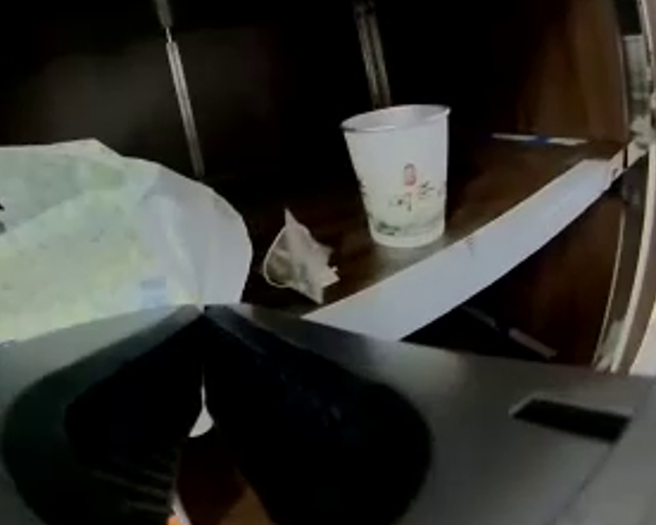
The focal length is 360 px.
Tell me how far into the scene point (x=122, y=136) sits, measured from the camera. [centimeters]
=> It's about 38.2 cm away.
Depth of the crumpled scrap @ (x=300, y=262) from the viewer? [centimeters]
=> Maybe 22.2 cm.
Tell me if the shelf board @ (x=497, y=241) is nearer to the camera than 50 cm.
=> yes
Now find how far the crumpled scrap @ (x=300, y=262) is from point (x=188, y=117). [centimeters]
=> Close to 31.4 cm.
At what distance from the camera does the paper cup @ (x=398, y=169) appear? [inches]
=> Estimated at 9.0 in.
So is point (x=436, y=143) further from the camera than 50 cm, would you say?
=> no
